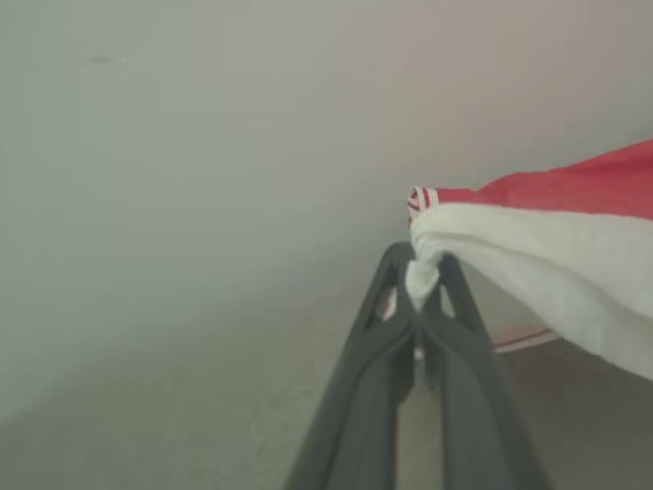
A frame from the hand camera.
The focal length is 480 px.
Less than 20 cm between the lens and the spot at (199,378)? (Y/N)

N

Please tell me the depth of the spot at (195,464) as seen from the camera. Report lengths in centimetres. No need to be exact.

Looks like 27 cm.

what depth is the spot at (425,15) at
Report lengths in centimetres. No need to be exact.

37 cm from the camera.

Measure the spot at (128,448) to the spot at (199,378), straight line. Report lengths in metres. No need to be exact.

Around 0.05 m, point to point.

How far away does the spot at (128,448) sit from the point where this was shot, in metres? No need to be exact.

0.30 m or so.

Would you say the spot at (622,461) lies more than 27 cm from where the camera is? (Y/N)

N

